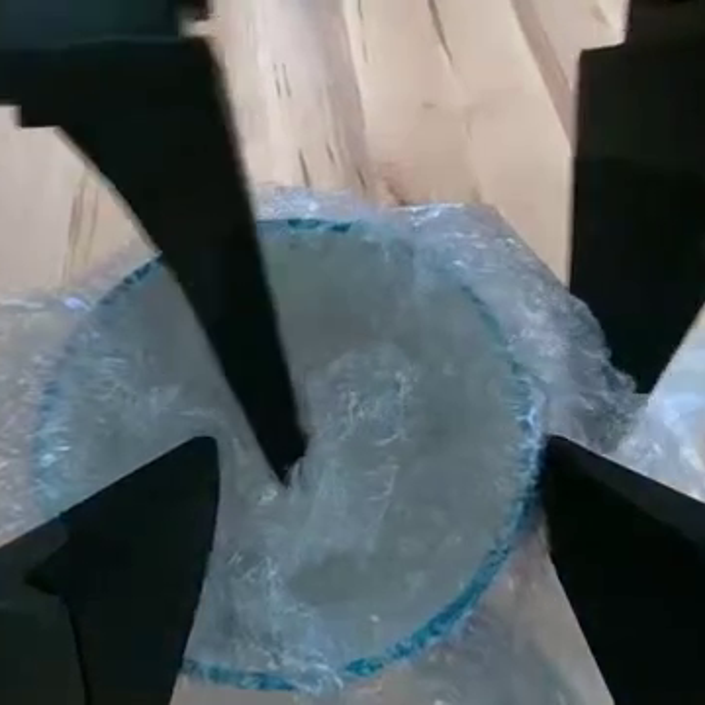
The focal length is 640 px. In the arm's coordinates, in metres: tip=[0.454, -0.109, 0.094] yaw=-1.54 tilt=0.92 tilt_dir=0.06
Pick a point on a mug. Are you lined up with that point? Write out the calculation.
Mug: at (300, 488)
Spot straight below the gripper: (373, 598)
Gap right in the picture ~ -0.015 m
Gap up in the picture ~ 0.002 m
Picture right, in the arm's axes = (cos(yaw), sin(yaw)) = (cos(-1.54), sin(-1.54)) = (0.031, -1.000)
Picture up, in the arm's axes = (-sin(yaw), cos(yaw)) = (1.000, 0.031)
Move = gap right * picture right + gap up * picture up = -0.015 * (0.031, -1.000) + 0.002 * (1.000, 0.031) = (0.002, 0.015) m
Goal = tip + move = (0.454, -0.109) + (0.002, 0.015) = (0.456, -0.094) m
Length of the move = sqrt(0.002**2 + 0.015**2) = 0.015 m
Lined up (within 0.02 m)? 0.015 < 0.02, so yes
